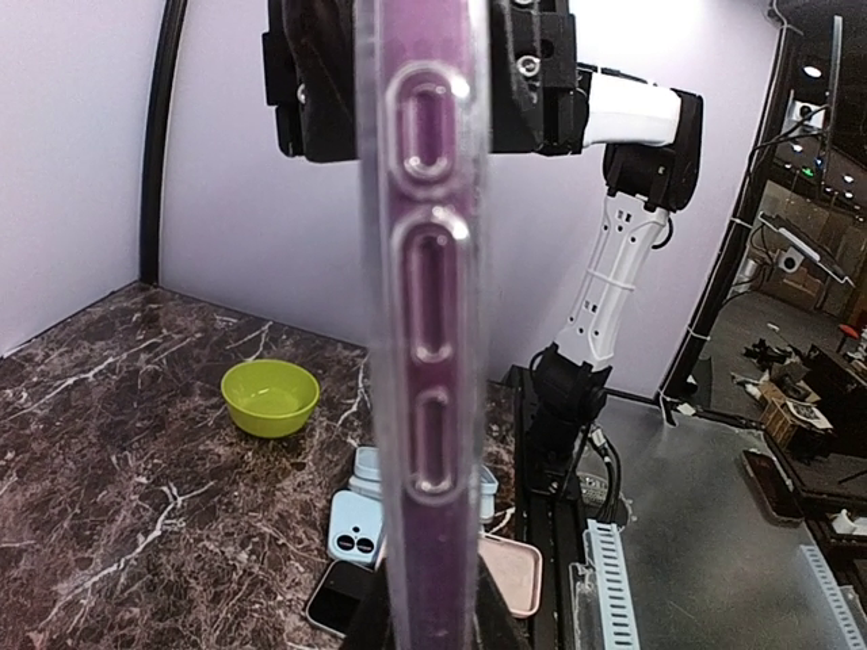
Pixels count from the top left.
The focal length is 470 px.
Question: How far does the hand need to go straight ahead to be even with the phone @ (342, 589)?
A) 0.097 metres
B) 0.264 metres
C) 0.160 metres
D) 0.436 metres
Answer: C

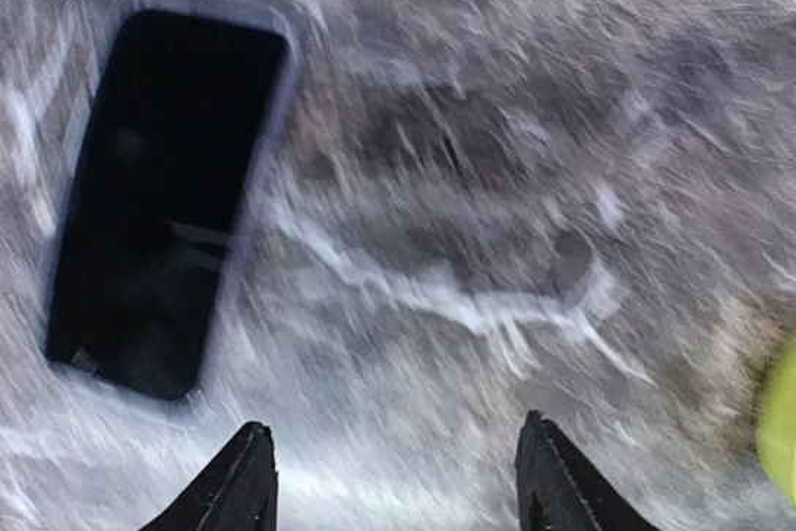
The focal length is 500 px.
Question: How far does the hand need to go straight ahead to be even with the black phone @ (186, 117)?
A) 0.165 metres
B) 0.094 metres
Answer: B

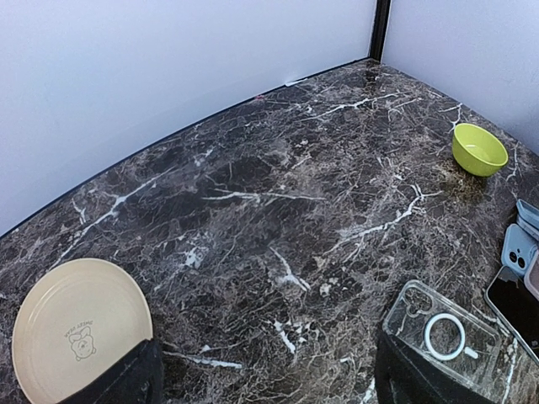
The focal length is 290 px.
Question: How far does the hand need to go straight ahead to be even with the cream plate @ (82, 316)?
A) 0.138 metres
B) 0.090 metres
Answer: A

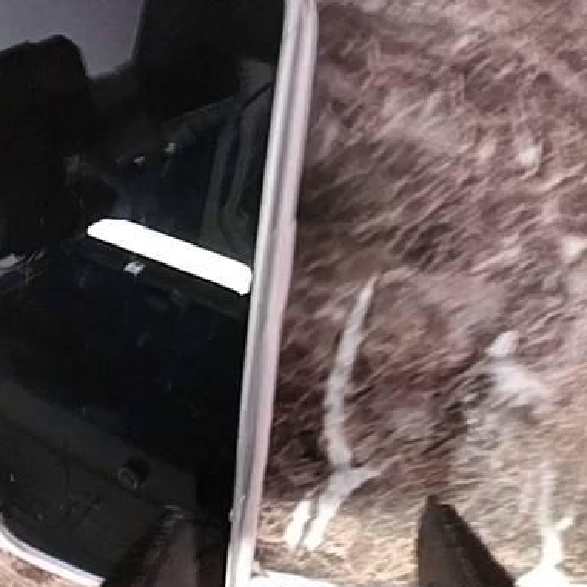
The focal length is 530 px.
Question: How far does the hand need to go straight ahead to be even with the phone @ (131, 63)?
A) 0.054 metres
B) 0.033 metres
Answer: B

